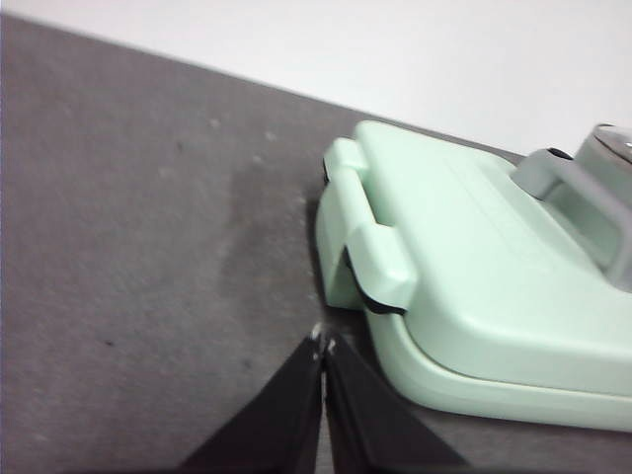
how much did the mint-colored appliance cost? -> can't tell from a photo
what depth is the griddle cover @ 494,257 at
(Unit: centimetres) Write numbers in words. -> Twenty-six centimetres.
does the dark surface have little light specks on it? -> yes, there are a few small light specks scattered on it.
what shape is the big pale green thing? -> it's roughly a rectangle with rounded edges.
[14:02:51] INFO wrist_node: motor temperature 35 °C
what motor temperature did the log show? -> the log showed a motor temperature of 35 °C.
